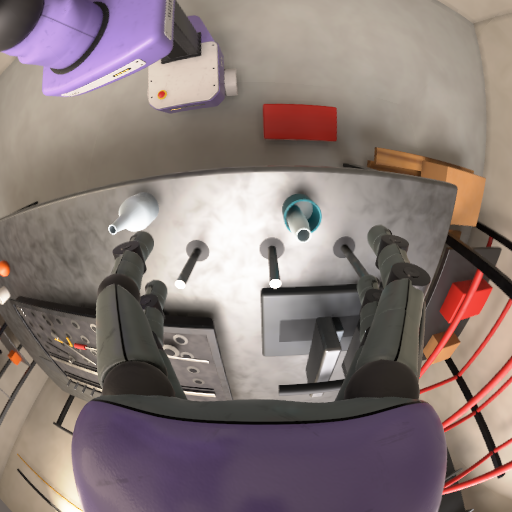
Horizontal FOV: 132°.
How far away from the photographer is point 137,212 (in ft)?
1.33

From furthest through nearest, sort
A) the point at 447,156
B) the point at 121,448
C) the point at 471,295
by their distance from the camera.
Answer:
1. the point at 447,156
2. the point at 471,295
3. the point at 121,448

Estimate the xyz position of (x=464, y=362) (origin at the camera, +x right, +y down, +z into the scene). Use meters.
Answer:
(1.864, 0.952, 1.180)

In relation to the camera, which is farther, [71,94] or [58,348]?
[58,348]

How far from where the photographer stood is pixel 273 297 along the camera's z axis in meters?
0.55

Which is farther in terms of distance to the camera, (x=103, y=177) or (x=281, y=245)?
(x=103, y=177)

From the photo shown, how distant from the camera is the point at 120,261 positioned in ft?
0.29

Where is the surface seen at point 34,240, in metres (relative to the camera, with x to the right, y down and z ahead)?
(-0.814, -0.057, 0.521)

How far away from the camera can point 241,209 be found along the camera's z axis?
48.1cm

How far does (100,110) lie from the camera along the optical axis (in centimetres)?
92.9

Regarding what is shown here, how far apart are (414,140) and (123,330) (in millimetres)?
1573

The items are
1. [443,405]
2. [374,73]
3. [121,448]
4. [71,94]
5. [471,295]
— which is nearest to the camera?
[121,448]

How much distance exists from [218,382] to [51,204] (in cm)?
83.4

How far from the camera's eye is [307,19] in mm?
692

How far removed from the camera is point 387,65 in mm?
785

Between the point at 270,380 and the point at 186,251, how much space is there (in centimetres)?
63.6

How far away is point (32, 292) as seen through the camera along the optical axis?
0.65 metres

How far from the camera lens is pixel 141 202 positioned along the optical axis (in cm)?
41.4

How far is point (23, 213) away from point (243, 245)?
0.82 metres

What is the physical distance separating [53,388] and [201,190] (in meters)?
3.59

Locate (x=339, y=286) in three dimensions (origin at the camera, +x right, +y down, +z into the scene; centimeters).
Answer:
(22.3, 8.1, 55.8)

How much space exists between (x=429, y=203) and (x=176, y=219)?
0.65 meters

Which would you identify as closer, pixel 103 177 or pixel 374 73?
pixel 374 73
